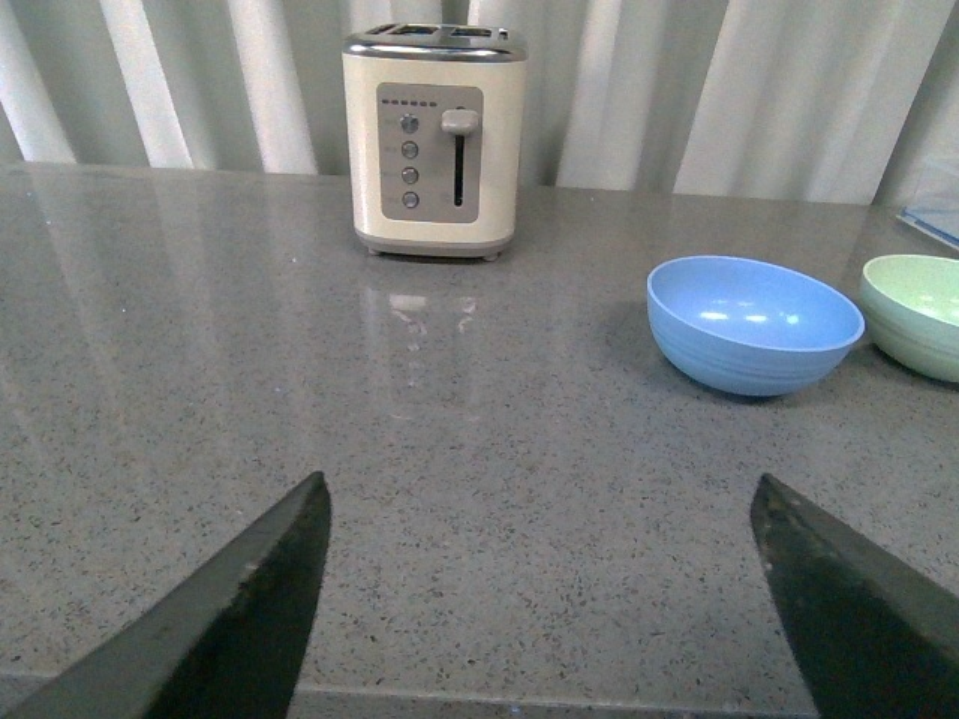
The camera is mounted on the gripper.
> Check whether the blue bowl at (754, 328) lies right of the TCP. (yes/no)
yes
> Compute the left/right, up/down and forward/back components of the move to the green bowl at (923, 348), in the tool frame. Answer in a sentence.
The gripper should go 28.9 cm to the right, 11.7 cm down and 27.2 cm forward.
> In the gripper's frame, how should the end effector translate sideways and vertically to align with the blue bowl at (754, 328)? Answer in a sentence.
The alignment correction needed for the blue bowl at (754, 328) in the gripper's frame is 19.2 cm to the right and 12.3 cm down.
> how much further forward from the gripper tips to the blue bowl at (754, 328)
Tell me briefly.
31.3 cm from the fingertips.
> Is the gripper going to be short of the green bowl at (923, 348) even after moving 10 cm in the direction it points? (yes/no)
yes
